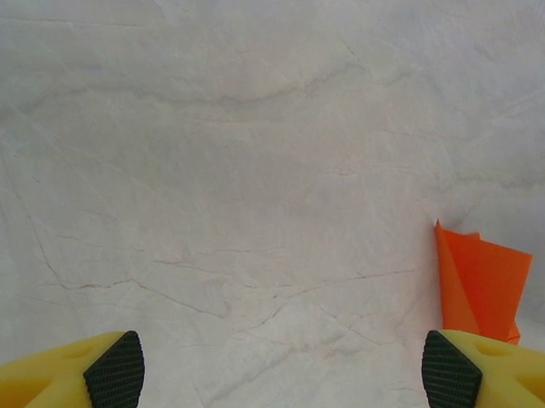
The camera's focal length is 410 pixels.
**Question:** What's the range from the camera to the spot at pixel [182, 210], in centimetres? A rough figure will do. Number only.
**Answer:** 26

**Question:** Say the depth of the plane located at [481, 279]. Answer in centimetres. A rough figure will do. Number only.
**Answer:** 32

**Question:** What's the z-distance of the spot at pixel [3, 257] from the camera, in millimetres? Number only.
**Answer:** 208

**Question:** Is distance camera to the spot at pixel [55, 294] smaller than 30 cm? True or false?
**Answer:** True

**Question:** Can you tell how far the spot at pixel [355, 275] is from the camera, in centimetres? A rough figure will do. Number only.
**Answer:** 30

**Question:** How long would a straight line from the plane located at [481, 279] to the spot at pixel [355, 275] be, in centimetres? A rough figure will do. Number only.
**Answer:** 10

